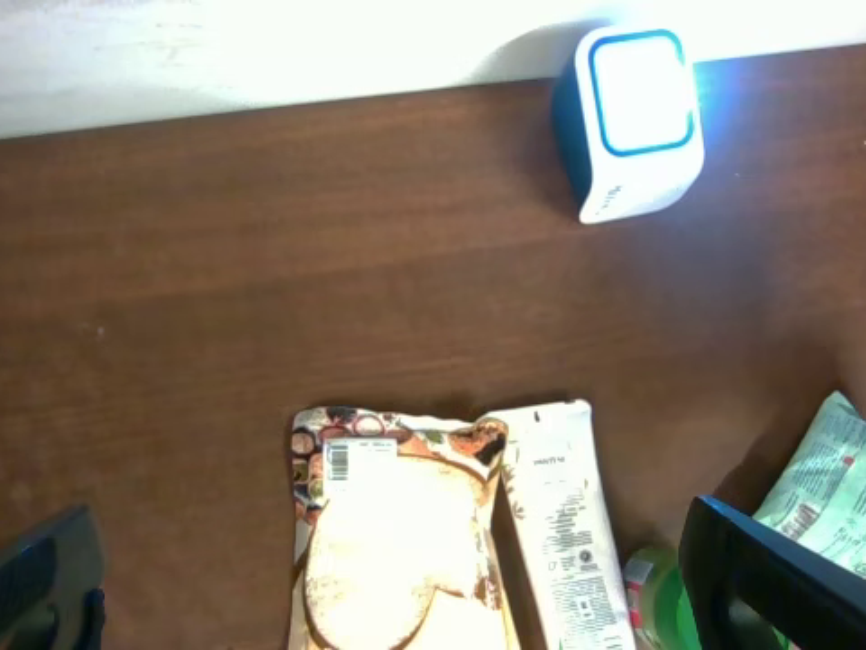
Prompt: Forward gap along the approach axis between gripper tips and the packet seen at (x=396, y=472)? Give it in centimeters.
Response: 23.9

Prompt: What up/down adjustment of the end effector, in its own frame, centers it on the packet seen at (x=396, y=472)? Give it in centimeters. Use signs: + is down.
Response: 18.8

